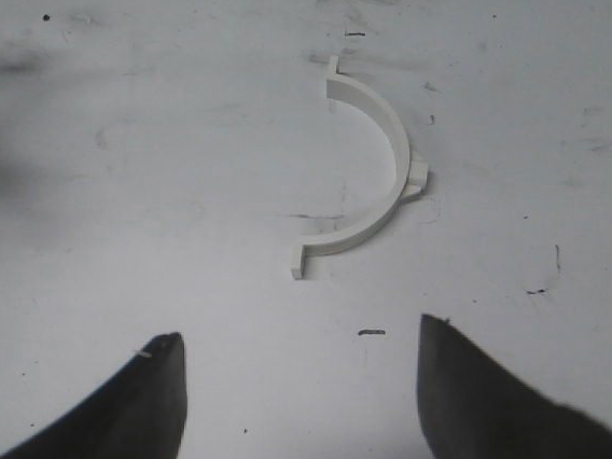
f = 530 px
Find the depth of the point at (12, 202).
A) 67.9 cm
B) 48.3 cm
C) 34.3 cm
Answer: C) 34.3 cm
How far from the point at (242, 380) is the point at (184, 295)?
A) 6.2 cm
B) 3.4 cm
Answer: A) 6.2 cm
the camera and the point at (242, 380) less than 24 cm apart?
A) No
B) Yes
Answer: A) No
